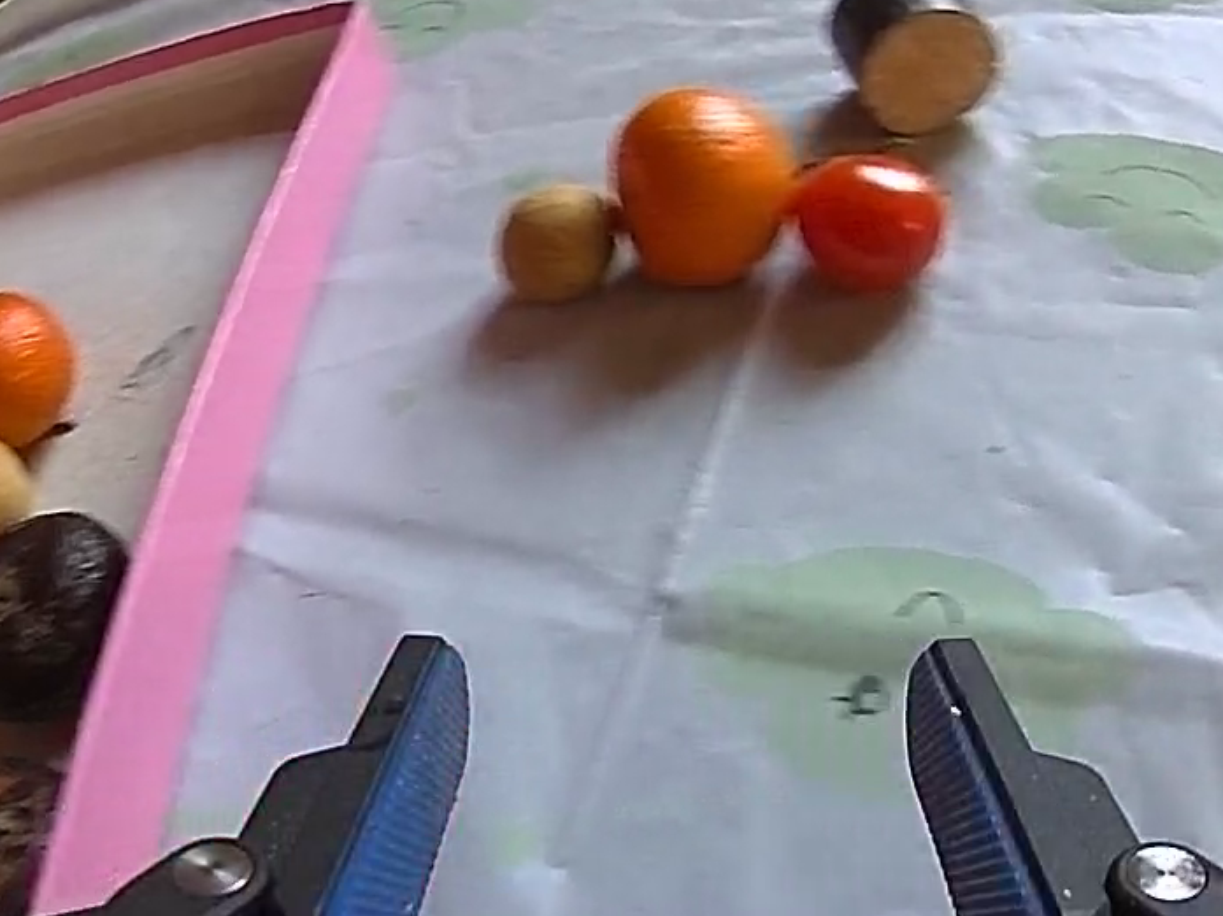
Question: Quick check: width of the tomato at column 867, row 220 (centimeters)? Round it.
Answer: Around 3 cm, I'd say.

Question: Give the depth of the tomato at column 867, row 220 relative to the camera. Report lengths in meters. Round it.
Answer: About 0.21 m.

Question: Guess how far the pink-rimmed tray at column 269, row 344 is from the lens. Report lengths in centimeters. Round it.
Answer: Roughly 22 cm.

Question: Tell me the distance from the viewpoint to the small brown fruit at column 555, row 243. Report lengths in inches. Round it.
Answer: Roughly 9 in from the viewpoint.

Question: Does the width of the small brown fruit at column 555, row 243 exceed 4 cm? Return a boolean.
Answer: false

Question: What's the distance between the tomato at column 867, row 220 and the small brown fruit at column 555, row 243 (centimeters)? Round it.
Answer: ~6 cm

